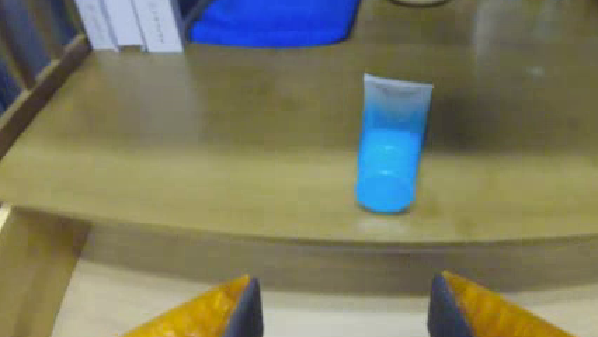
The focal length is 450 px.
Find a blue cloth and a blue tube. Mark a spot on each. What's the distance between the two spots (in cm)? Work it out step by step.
Blue cloth: pixel (251, 17), depth: about 37.5 cm
Blue tube: pixel (395, 160), depth: about 22.4 cm
Offset in the image plane: about 16.1 cm
Depth offset = 37.5 - 22.4 = 15.1 cm
Straight-line distance = sqrt(offset in the image plane^2 + depth offset^2) = sqrt(16.1^2 + 15.1^2) = 22.1 cm
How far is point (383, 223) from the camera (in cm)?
22.4
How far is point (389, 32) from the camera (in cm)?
39.1
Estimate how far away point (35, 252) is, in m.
0.262
